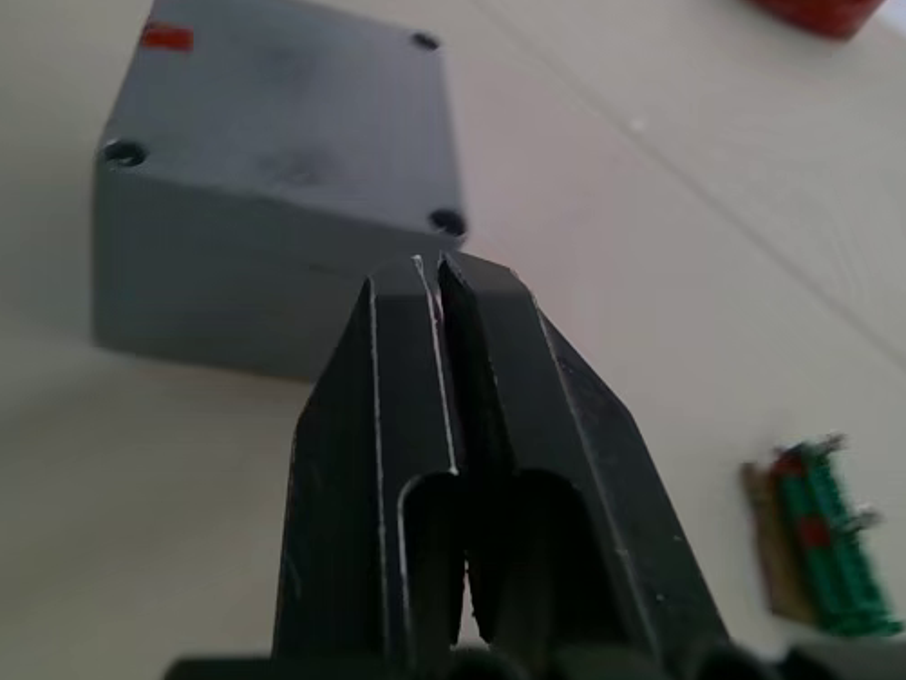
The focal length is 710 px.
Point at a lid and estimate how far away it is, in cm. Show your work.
Position in the image: (286, 98)
Endpoints: (130, 63), (454, 149)
Apparent size = sqrt((454 - 130)^2 + (149 - 63)^2) = 335 px
True size ≈ 7.5 cm
Distance = focal length * true size / apparent size = 710 * 7.5 / 335 = 15.9 cm
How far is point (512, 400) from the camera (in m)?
0.065
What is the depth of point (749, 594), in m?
0.187
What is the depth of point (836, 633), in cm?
18.0
